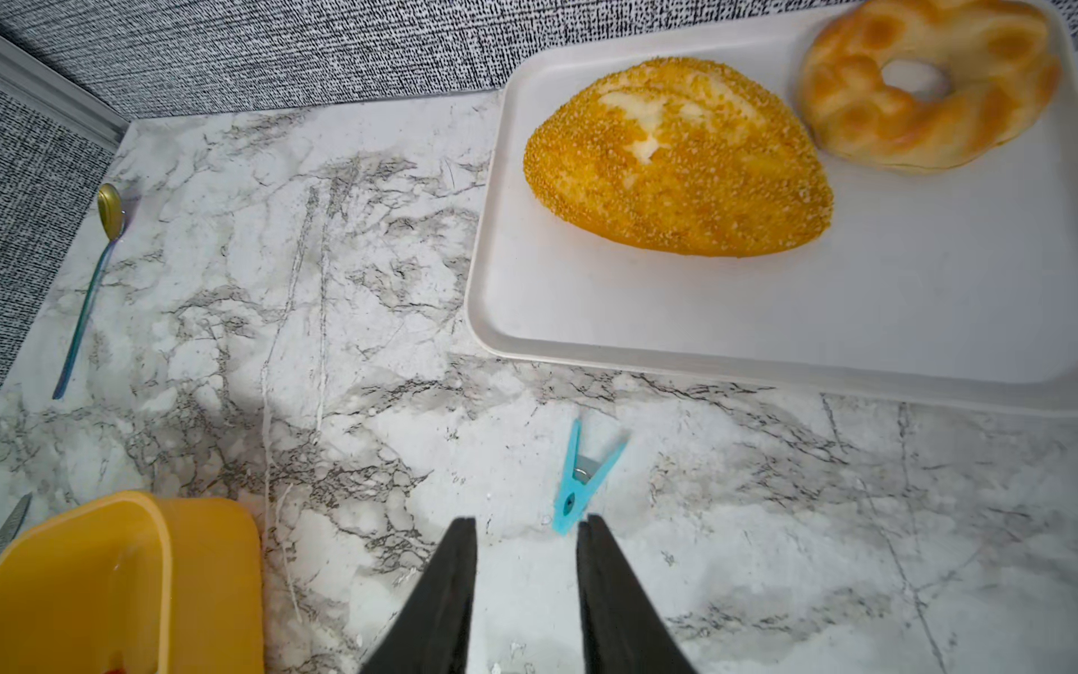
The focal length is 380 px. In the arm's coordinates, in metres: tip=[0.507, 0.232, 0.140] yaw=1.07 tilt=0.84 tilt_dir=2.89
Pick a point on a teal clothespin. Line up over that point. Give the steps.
Teal clothespin: pixel (585, 473)
Spot straight below the gripper: (584, 507)
Error right in the image ≈ 0.000 m
Error up in the image ≈ 0.016 m
Image right, in the arm's axes = (cos(yaw), sin(yaw)) = (cos(1.07), sin(1.07)) = (0.480, 0.877)
Image up, in the arm's axes = (-sin(yaw), cos(yaw)) = (-0.877, 0.480)
Move = error right · image right + error up · image up = 0.000 · (0.480, 0.877) + 0.016 · (-0.877, 0.480) = (-0.014, 0.008) m
Target = tip + move = (0.507, 0.232) + (-0.014, 0.008) = (0.493, 0.240) m
Length of the move = √((-0.014)² + 0.008²) = 0.016 m
Already lined up (within 0.02 m)? 0.016 < 0.02, so yes
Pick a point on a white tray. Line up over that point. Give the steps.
White tray: pixel (926, 305)
Spot straight below the gripper: (584, 507)
Error right in the image ≈ 0.171 m
Error up in the image ≈ 0.090 m
Image right, in the arm's axes = (cos(yaw), sin(yaw)) = (cos(1.07), sin(1.07)) = (0.480, 0.877)
Image up, in the arm's axes = (-sin(yaw), cos(yaw)) = (-0.877, 0.480)
Move = error right · image right + error up · image up = 0.171 · (0.480, 0.877) + 0.090 · (-0.877, 0.480) = (0.003, 0.193) m
Target = tip + move = (0.507, 0.232) + (0.003, 0.193) = (0.510, 0.425) m
Length of the move = √(0.003² + 0.193²) = 0.193 m
Already lined up (within 0.02 m)? 0.193 ≥ 0.02, so no
